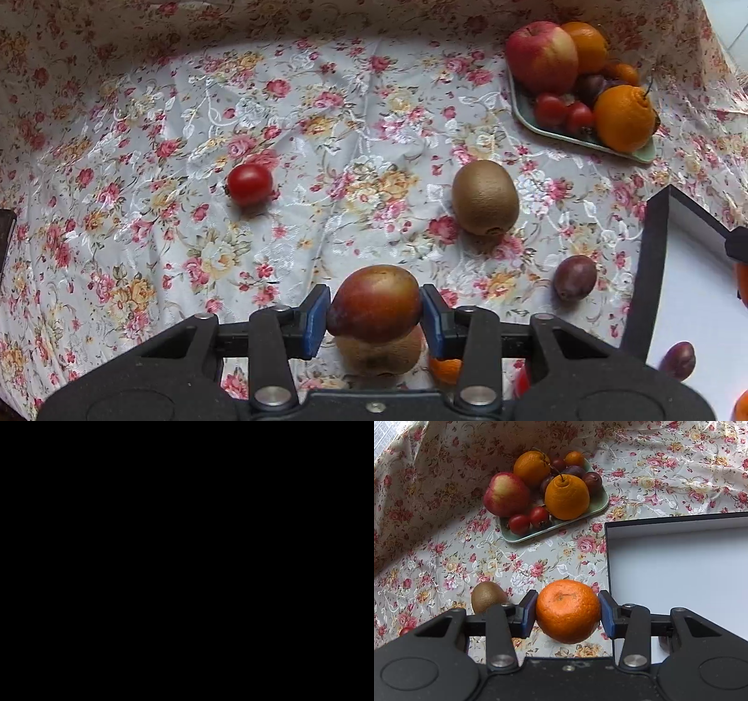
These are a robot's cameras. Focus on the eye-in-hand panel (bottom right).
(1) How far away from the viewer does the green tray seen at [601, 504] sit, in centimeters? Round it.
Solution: The green tray seen at [601, 504] sits about 36 cm away.
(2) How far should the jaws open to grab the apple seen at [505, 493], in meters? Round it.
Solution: Close to 0.07 m.
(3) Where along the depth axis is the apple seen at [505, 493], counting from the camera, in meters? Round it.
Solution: Estimated at 0.33 m.
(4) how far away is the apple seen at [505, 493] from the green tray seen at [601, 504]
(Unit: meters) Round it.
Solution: roughly 0.15 m
